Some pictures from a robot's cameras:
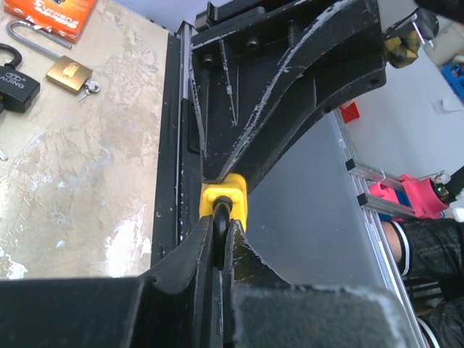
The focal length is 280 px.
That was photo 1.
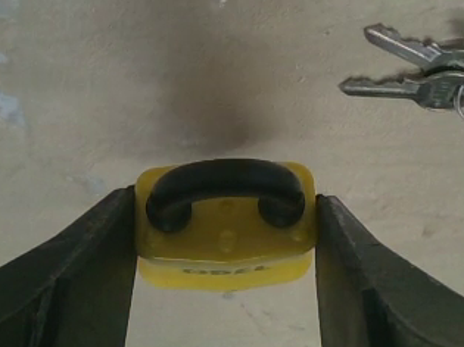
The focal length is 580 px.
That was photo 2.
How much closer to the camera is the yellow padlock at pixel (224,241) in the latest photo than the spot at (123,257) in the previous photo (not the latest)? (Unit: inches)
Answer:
8.2 inches
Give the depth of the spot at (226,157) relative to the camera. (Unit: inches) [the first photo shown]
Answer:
6.2 inches
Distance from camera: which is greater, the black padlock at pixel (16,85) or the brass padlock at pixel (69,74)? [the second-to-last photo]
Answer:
The brass padlock
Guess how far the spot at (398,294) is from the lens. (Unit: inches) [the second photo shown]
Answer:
3.3 inches
